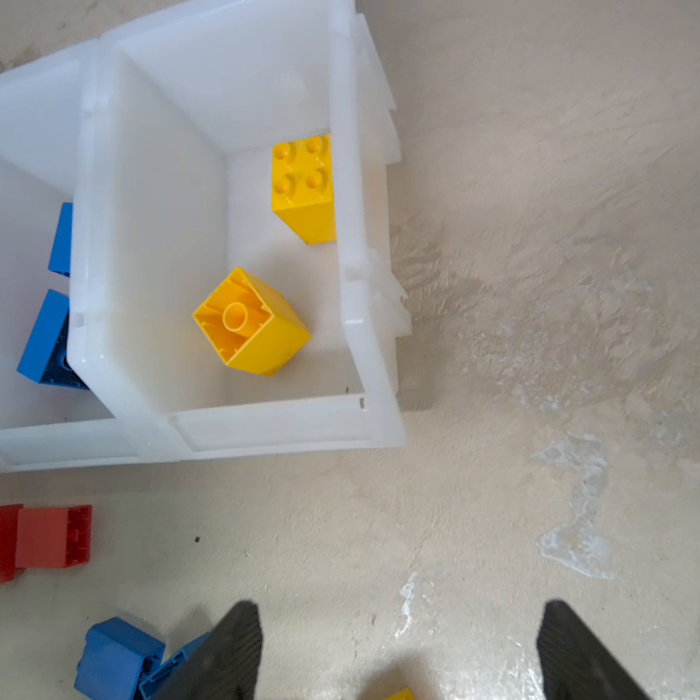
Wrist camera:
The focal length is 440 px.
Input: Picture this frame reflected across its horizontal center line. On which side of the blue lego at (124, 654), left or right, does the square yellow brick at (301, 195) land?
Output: Right
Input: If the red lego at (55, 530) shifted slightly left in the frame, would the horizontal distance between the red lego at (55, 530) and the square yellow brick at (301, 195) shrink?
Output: No
